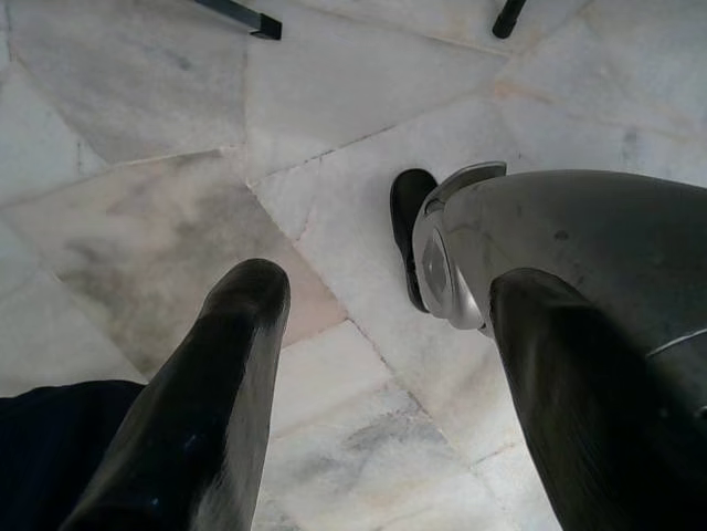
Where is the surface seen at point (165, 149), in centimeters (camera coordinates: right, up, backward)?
(-25.5, 15.1, -58.6)

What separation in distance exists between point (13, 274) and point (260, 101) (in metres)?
0.435

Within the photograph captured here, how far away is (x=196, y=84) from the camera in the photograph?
1.864 feet

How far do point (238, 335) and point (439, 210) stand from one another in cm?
28.7

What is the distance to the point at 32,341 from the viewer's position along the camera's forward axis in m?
0.656

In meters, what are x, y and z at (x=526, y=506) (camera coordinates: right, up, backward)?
(0.244, -0.353, -0.656)

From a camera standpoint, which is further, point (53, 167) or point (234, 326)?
point (53, 167)

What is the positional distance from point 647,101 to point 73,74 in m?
0.735

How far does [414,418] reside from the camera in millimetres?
637

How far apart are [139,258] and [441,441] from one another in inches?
19.48

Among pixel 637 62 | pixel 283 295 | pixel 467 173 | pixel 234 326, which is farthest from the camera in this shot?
pixel 637 62

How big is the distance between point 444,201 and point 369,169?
0.267 m

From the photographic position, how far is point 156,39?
0.560 metres

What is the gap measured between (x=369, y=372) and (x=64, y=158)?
0.504 m

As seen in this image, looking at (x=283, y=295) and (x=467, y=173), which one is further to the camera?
(x=467, y=173)

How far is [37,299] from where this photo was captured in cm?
64.1

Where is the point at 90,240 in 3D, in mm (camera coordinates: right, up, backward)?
(-372, 34, -615)

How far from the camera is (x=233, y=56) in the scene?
0.559 metres

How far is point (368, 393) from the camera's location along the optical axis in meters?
0.634

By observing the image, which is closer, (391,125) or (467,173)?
(467,173)

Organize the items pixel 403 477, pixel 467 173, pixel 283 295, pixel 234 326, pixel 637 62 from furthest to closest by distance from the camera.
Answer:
pixel 403 477 → pixel 637 62 → pixel 467 173 → pixel 283 295 → pixel 234 326

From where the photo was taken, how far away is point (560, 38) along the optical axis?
1.822ft

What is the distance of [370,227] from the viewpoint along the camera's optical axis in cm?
59.1
